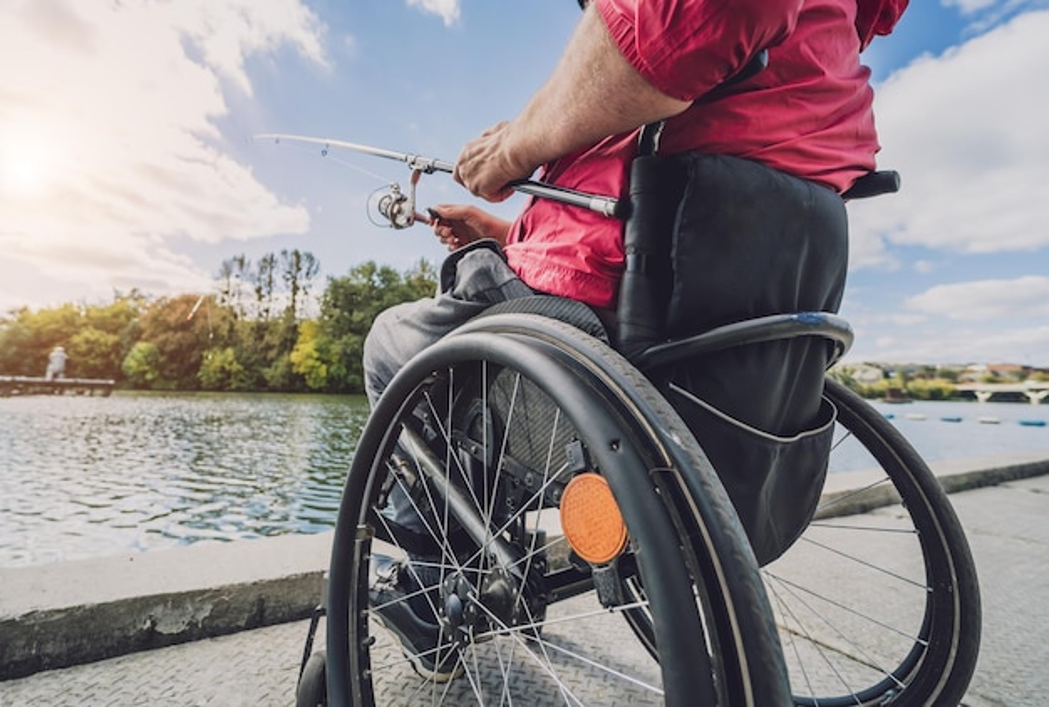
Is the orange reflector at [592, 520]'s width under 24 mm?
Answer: no
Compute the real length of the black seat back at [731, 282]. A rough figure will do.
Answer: 431 mm
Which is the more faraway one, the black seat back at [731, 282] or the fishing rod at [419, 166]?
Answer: the fishing rod
